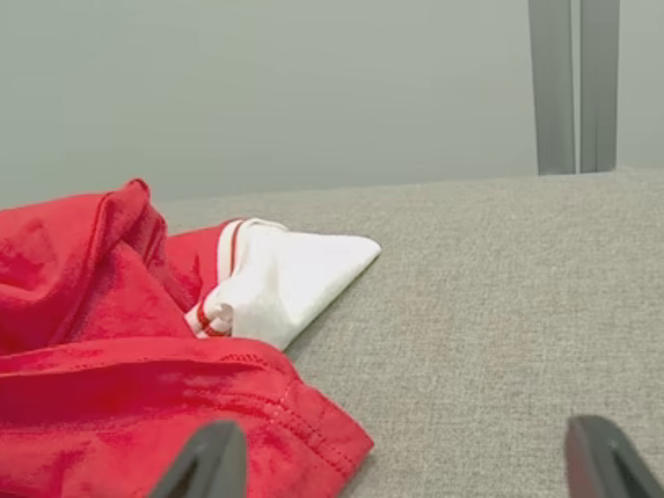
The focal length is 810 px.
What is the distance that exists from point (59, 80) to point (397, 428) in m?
0.708

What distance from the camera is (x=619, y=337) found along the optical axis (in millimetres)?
314

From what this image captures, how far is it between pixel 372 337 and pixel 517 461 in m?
0.101

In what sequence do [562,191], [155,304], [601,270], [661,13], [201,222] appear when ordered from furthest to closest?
[661,13] → [201,222] → [562,191] → [601,270] → [155,304]

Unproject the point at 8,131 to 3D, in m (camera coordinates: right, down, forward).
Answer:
(-0.353, -0.125, 0.930)

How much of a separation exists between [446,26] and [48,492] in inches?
23.62

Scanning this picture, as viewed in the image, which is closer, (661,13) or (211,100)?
(661,13)

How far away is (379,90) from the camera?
80.3 centimetres

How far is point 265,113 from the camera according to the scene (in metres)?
0.843

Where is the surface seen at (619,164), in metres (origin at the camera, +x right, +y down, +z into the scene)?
(0.277, -0.080, 0.781)

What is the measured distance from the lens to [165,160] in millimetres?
897

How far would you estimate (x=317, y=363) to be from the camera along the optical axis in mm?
337

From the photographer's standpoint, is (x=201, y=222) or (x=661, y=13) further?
(x=661, y=13)

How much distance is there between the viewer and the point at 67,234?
316 mm

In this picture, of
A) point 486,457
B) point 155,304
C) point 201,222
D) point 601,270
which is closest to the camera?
point 486,457

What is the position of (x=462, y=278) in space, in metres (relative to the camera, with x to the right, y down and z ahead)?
(0.062, 0.014, 0.379)

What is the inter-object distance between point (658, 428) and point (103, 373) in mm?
192

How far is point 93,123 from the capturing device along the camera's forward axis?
898mm

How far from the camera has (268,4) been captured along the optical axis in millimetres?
792

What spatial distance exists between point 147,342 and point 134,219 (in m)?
0.061

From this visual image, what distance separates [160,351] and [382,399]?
8.6cm

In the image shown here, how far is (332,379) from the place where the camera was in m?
0.324
